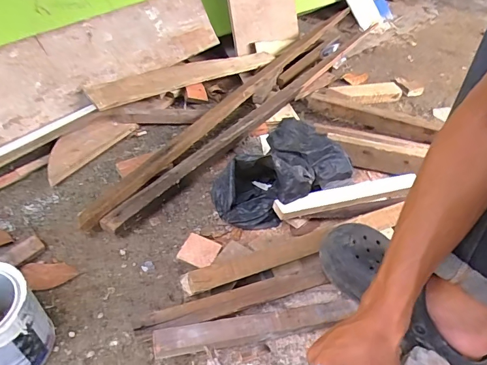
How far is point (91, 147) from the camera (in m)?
0.81
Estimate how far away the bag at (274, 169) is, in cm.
74.2
